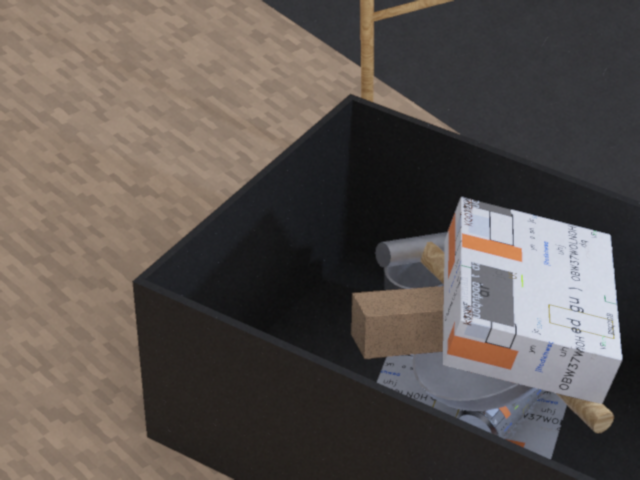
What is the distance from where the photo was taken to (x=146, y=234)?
2.619 m

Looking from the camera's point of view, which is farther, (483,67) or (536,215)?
(483,67)

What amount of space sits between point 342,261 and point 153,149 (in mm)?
335

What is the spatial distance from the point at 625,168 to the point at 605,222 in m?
1.440

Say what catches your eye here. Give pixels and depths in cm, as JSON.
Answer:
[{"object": "box", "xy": [398, 322], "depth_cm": 221.3}]

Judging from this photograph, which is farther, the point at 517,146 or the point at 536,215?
the point at 517,146

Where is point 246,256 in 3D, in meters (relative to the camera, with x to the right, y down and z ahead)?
(-0.081, 0.018, 2.369)

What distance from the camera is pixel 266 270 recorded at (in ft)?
7.937

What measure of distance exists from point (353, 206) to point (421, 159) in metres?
0.141

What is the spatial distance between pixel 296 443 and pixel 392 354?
0.450ft

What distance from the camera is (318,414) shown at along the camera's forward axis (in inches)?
84.39

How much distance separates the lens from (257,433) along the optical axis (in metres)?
2.220

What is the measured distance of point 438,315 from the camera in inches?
87.41

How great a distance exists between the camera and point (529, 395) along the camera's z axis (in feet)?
7.625

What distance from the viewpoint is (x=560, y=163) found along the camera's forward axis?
375.9cm

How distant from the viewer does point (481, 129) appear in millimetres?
3842

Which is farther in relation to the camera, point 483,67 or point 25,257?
point 483,67

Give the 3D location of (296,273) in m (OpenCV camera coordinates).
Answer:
(-0.027, 0.038, 2.483)
